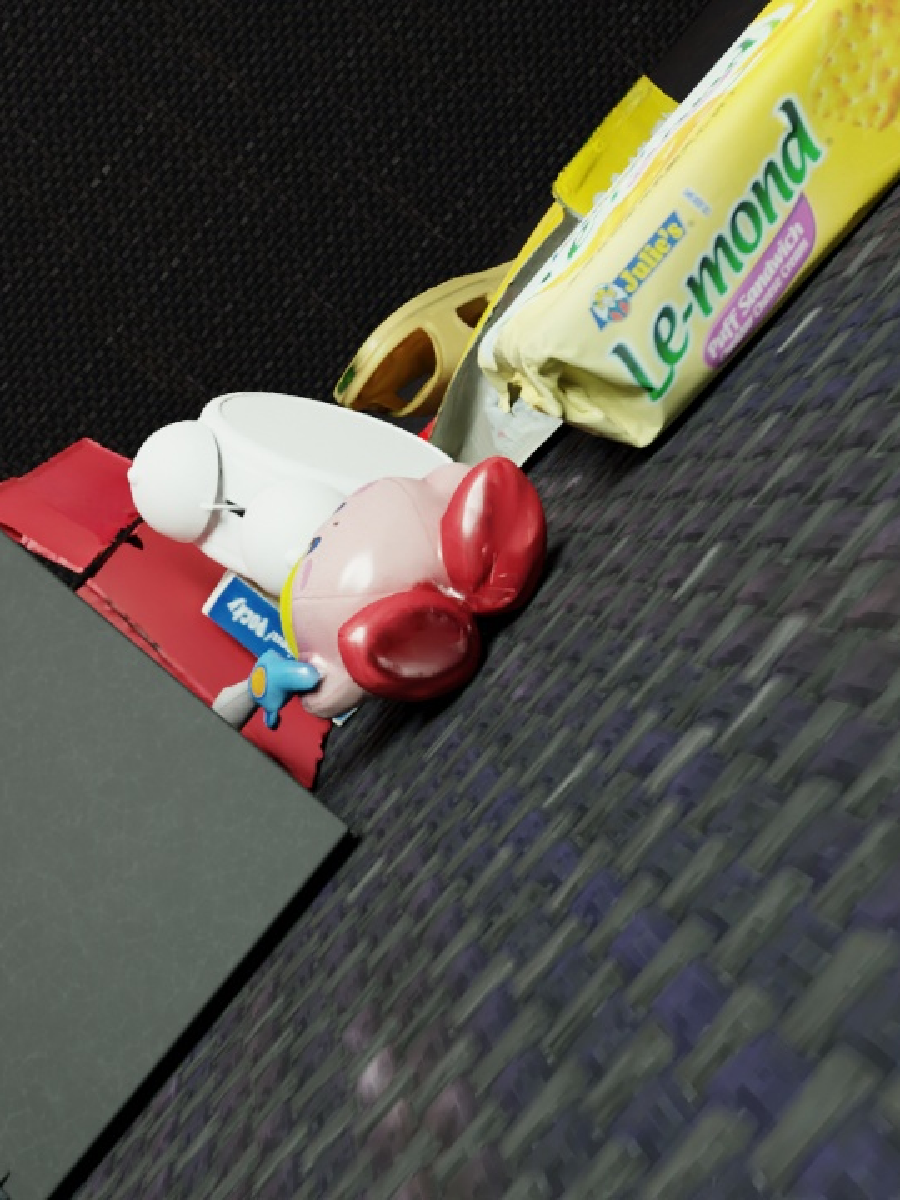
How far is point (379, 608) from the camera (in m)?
0.529
